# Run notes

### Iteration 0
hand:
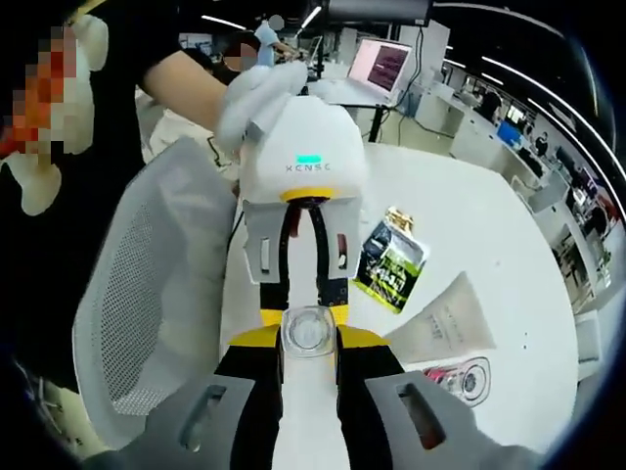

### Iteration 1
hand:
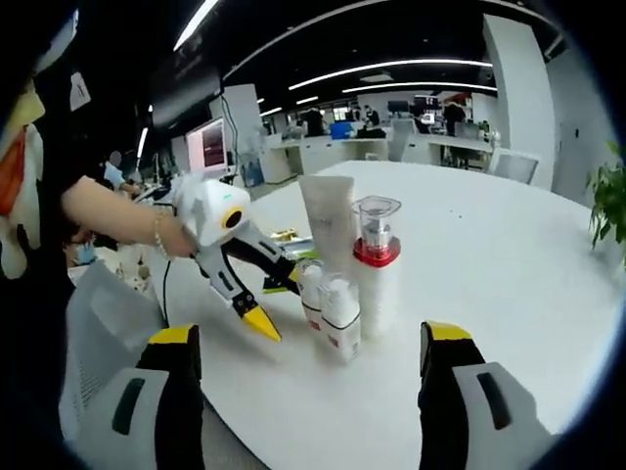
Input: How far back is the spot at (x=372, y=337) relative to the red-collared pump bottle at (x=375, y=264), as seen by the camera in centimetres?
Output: 5.9cm
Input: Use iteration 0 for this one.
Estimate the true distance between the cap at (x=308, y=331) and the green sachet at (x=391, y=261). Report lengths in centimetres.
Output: 27.8cm
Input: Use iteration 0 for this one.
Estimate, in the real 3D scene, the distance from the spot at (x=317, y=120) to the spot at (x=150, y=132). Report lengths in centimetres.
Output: 77.4cm
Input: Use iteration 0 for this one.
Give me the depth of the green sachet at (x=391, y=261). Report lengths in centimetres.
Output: 33.8cm
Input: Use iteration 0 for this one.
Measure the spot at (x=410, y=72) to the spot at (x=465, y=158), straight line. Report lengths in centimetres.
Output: 241.4cm
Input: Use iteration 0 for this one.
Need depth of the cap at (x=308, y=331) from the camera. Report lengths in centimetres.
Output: 9.9cm
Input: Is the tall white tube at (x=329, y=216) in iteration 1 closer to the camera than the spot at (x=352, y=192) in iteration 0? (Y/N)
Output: N
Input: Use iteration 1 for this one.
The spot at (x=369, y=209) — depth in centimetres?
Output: 16.5cm
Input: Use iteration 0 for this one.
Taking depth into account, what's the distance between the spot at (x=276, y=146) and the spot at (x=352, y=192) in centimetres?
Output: 4.3cm
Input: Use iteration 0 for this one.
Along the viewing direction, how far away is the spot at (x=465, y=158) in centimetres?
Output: 203.8cm
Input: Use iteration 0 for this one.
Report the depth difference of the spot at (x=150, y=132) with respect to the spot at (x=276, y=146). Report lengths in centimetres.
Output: 42.3cm
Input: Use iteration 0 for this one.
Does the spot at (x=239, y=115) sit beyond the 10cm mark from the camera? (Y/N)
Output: N
